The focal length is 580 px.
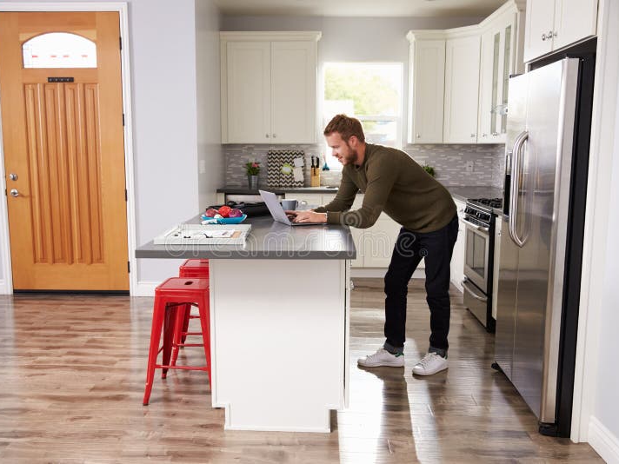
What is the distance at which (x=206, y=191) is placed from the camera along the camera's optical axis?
17.5ft

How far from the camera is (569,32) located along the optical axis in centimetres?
265

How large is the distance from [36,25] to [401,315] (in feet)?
12.4

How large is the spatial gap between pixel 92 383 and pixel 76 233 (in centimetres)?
219

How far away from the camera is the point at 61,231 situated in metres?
5.07

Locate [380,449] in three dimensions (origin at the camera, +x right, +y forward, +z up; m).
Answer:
(0.31, 2.54, -0.94)

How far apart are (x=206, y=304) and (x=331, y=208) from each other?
89 cm

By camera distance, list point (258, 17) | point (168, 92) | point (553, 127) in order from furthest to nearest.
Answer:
point (258, 17) > point (168, 92) > point (553, 127)

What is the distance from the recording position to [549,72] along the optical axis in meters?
2.58

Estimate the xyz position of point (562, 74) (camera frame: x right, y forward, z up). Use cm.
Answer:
(105, 245, 65)

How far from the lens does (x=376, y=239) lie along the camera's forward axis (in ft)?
19.1

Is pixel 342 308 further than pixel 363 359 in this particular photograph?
No

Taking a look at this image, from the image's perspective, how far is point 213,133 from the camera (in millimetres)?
5555

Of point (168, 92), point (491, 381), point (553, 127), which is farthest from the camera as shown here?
point (168, 92)

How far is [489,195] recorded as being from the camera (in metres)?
5.12

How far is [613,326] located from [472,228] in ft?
6.66

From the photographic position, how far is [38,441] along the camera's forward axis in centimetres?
258

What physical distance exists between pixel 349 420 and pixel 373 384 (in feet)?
1.49

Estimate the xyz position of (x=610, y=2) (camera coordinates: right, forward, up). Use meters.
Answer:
(1.20, 2.35, 0.91)

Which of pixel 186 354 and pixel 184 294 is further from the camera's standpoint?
pixel 186 354

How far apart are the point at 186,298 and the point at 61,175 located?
2721mm

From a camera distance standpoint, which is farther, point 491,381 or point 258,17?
point 258,17

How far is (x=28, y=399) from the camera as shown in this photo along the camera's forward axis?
3.00 m
